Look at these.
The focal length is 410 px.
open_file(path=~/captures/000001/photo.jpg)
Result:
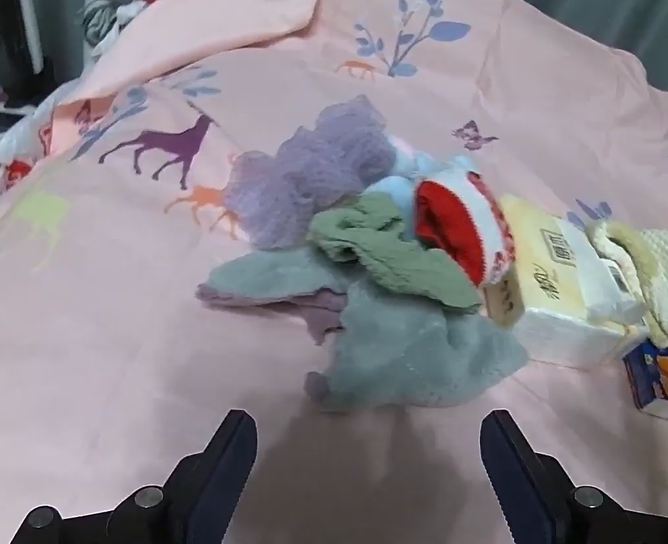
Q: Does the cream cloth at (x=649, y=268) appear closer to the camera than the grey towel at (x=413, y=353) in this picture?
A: no
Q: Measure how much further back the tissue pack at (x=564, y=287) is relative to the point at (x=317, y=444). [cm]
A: 5.1 centimetres
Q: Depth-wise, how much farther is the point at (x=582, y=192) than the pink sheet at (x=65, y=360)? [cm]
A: 30.5 centimetres
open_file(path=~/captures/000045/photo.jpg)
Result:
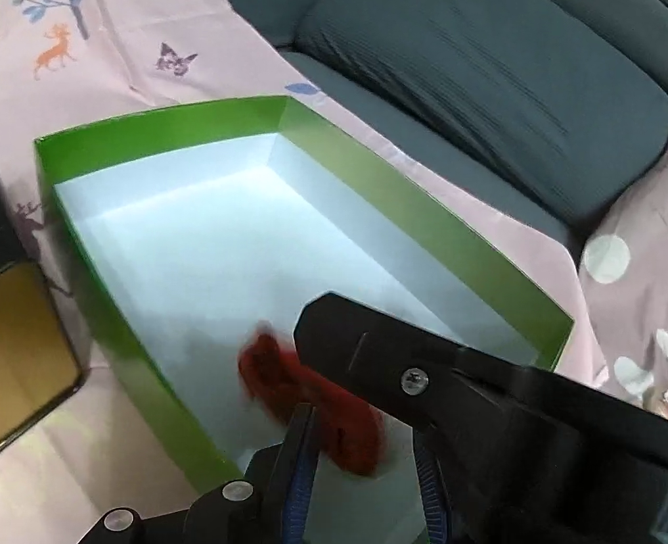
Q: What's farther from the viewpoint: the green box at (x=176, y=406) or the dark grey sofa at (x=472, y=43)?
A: the dark grey sofa
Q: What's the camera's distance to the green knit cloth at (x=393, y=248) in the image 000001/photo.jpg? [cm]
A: 20.1 centimetres
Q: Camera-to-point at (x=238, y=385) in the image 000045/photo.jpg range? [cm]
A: 19.7 centimetres
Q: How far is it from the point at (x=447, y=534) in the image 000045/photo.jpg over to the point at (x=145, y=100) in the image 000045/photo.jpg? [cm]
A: 44.8 centimetres
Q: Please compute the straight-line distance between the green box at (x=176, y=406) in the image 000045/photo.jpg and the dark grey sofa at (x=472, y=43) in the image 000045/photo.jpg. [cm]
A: 65.1 centimetres
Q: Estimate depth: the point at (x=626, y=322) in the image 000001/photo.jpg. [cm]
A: 22.4 centimetres
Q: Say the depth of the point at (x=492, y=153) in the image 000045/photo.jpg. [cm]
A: 56.8 centimetres
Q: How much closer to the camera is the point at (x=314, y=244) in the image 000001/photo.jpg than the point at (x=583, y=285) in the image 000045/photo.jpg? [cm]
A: 22.5 centimetres
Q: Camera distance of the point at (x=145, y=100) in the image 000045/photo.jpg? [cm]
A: 37.3 centimetres
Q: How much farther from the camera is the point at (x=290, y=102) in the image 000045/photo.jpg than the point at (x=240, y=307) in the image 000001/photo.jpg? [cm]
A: 8.2 centimetres
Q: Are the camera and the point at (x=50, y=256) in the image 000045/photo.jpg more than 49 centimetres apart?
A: no
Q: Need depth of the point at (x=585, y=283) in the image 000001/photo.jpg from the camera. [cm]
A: 23.7 centimetres
